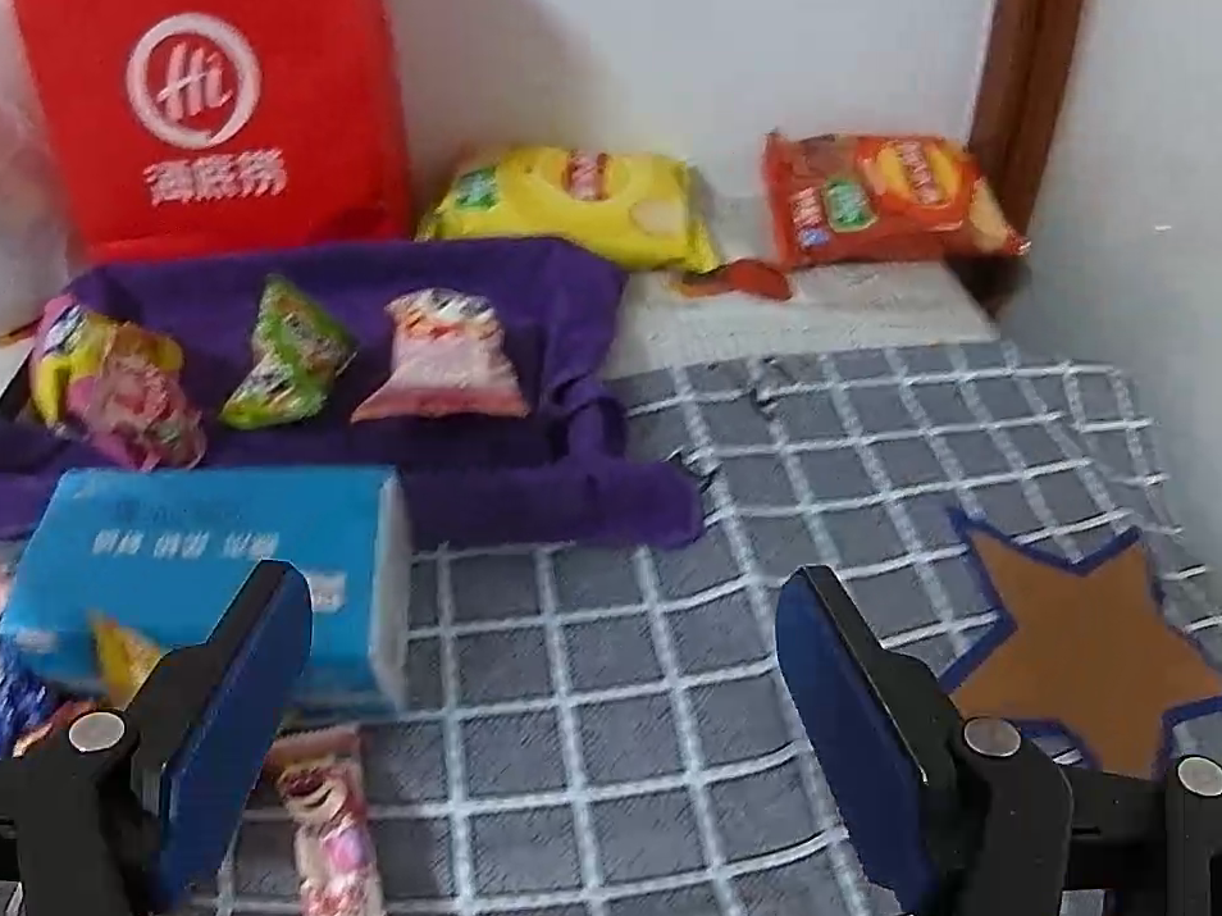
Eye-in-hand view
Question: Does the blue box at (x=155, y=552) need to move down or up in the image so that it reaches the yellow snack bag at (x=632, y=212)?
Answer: Up

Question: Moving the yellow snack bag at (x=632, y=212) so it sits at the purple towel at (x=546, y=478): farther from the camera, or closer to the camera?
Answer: Closer

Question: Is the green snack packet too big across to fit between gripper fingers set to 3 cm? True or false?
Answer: True

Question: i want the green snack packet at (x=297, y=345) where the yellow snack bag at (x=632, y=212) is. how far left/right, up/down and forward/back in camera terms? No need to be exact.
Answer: Right 18 cm, up 9 cm and forward 12 cm

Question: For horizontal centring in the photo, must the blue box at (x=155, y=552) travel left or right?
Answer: Right

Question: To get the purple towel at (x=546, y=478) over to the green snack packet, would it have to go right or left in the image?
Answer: Left

